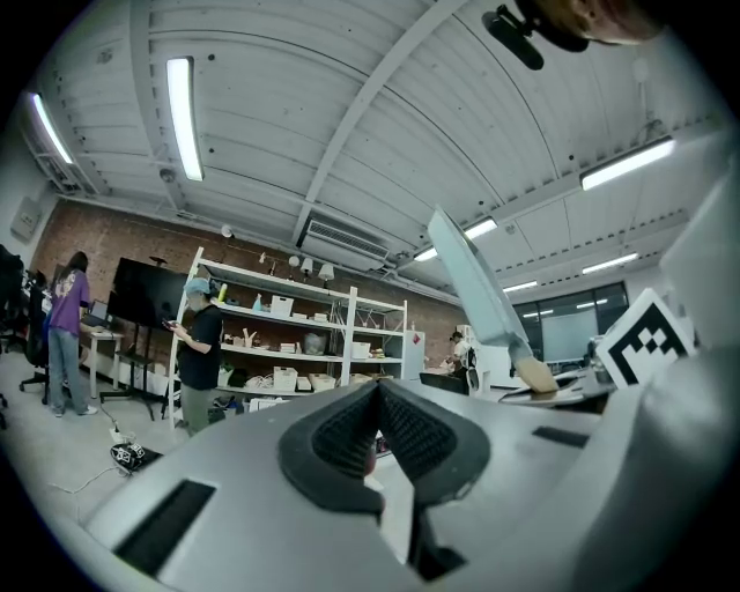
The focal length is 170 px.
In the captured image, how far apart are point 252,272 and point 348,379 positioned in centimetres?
178.5

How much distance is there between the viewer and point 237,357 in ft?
6.474

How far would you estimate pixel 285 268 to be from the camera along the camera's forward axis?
8.621 feet

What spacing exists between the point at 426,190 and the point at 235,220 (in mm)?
2985

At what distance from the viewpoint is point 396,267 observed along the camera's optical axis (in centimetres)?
332.7

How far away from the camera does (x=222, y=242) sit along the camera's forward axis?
7.051 feet

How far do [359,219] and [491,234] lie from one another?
2.038 m

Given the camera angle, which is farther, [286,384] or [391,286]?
[391,286]

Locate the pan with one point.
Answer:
(479,294)

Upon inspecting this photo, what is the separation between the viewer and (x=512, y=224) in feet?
6.689

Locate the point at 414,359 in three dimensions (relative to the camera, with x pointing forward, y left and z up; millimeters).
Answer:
(2889, -714, -1101)

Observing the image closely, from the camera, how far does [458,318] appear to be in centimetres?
483.6

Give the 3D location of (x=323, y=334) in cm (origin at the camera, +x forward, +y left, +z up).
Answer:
(274.3, 81.4, -63.6)

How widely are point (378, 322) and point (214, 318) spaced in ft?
8.777

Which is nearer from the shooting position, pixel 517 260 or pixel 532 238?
pixel 532 238

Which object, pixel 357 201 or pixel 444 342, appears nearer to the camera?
pixel 357 201

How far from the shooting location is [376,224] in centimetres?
246.3

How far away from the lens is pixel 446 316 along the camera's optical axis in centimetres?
453.9
